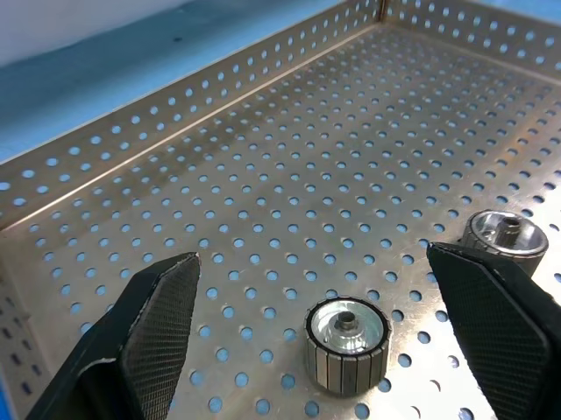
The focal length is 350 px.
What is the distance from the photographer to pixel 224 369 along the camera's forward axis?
0.19 metres

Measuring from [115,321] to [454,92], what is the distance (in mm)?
360

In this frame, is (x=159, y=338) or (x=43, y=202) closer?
(x=159, y=338)

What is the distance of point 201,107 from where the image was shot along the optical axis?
0.31m

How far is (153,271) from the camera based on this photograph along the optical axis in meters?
0.08

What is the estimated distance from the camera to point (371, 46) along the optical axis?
0.39 meters

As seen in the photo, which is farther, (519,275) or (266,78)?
(266,78)

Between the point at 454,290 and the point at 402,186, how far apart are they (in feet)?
0.60

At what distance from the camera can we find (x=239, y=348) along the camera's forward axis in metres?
0.20

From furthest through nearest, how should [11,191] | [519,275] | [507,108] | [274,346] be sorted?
[507,108], [11,191], [274,346], [519,275]

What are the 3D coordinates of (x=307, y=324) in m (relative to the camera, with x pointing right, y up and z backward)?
(0.012, -0.055, -0.170)

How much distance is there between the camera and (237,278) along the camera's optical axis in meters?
0.23

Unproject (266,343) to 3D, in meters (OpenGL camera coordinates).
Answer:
(-0.009, -0.074, -0.196)

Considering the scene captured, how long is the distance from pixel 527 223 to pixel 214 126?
0.808ft

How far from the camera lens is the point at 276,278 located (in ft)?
0.73

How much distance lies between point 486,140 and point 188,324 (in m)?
0.29

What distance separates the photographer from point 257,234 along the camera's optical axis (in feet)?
0.80

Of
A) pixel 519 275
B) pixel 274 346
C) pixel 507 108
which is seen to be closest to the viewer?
pixel 519 275

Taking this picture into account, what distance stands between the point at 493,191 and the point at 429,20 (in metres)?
0.23

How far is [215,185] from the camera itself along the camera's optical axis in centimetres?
27.5

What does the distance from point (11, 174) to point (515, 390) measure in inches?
11.34

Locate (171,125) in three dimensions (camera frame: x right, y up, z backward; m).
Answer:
(-0.095, 0.075, -0.298)

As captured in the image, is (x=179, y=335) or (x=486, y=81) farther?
(x=486, y=81)
